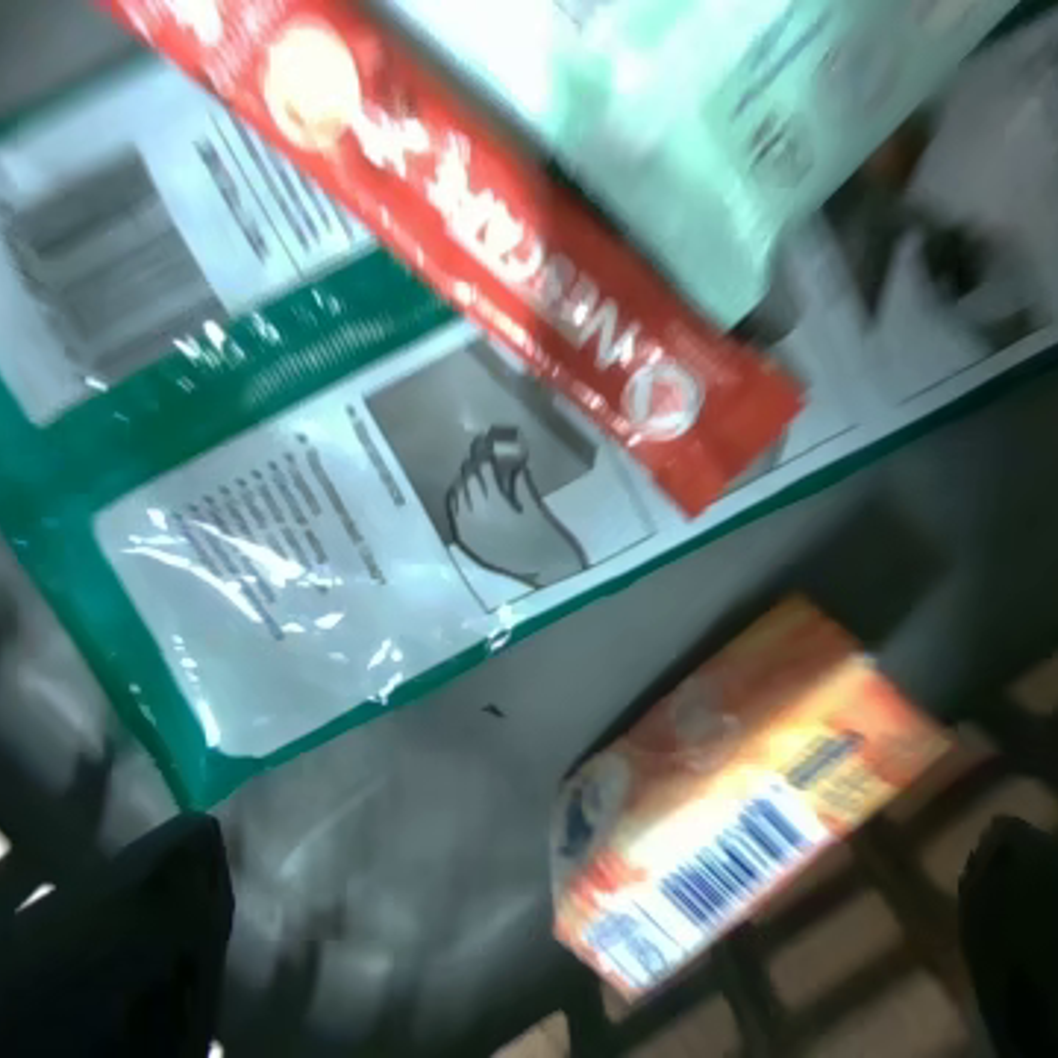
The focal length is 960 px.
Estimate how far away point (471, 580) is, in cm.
20.1
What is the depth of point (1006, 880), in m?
0.086
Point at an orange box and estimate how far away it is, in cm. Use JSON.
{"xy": [780, 745], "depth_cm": 16.9}
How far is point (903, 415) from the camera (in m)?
0.202
